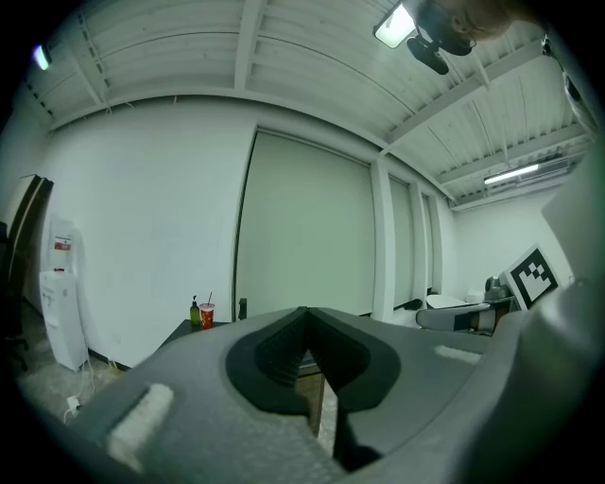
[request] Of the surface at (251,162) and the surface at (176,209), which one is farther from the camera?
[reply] The surface at (251,162)
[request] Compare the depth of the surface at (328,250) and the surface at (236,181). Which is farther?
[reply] The surface at (328,250)
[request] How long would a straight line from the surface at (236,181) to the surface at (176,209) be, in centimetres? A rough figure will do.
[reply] 49 cm
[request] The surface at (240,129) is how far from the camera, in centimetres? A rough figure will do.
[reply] 102 cm
